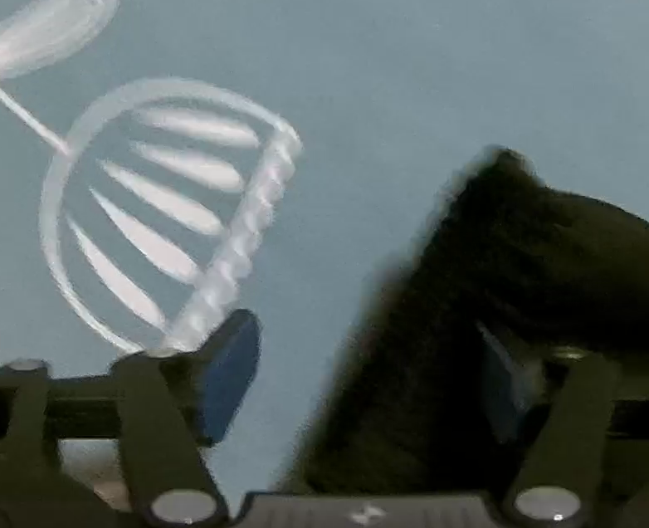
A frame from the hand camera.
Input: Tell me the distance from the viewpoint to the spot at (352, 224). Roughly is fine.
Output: 22 centimetres
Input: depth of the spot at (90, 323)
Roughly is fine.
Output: 19 centimetres
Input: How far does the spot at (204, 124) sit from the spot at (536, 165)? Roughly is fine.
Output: 13 centimetres
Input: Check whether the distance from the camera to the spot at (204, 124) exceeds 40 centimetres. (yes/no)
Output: no
